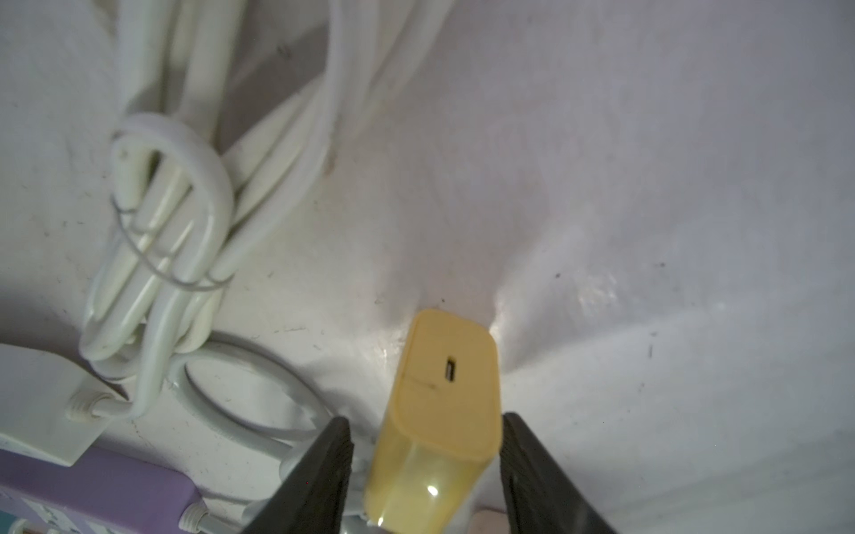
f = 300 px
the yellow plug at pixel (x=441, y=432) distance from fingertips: 3.4 centimeters
